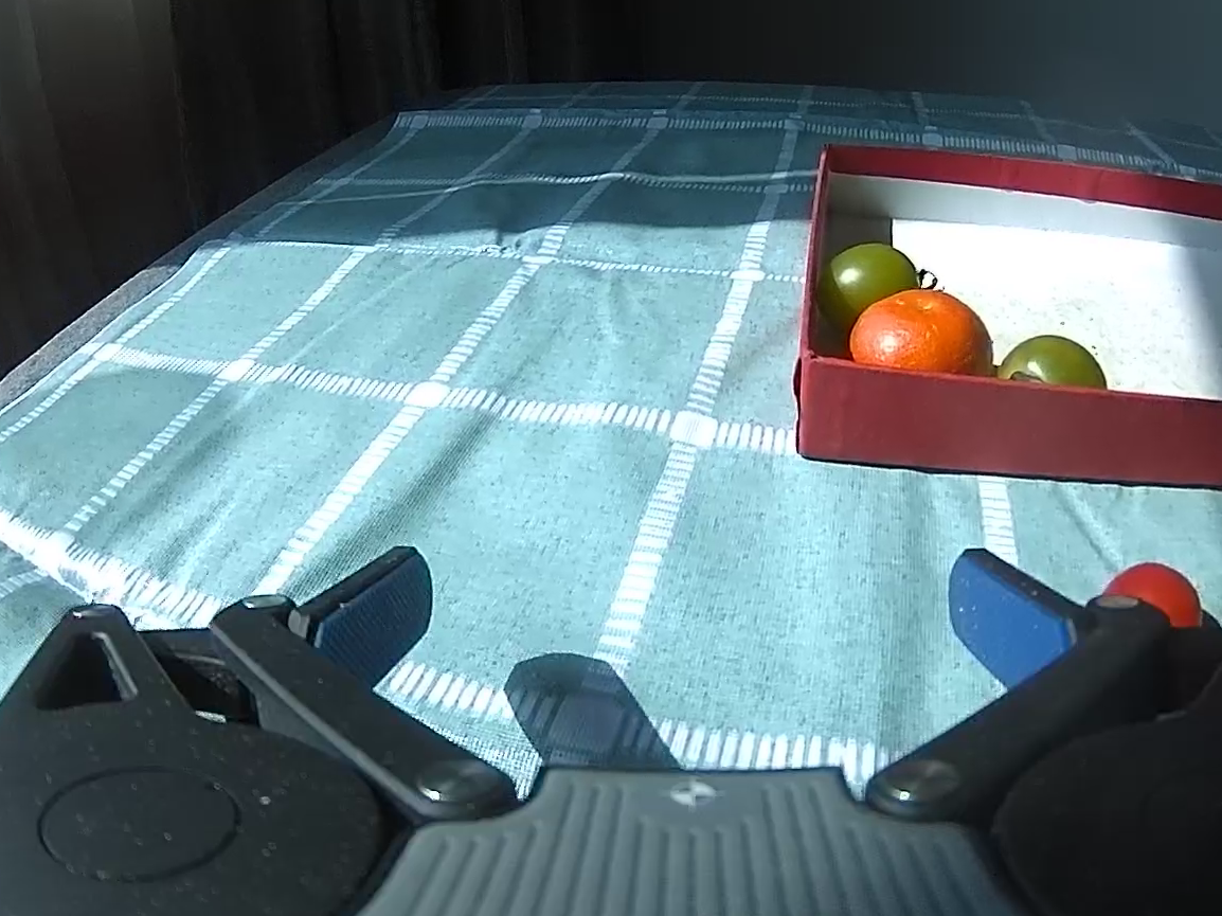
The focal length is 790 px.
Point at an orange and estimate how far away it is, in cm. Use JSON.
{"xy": [921, 328], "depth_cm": 21.7}
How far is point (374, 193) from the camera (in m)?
0.43
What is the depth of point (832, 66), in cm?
119.1
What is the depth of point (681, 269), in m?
0.33
